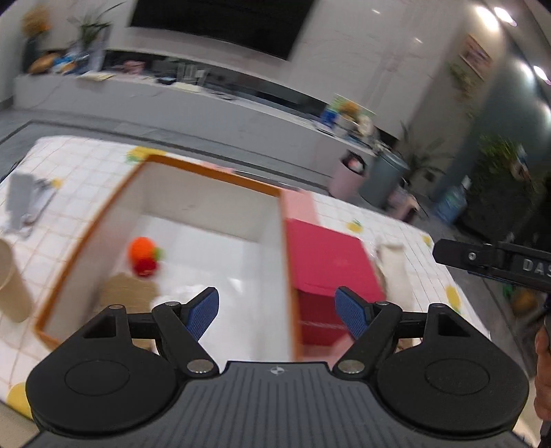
### Locate an orange-rimmed white box with one point.
(214, 174)

### distance camera the tan fluffy toy
Tell me briefly.
The tan fluffy toy lies at roughly 24.2 cm from the camera.

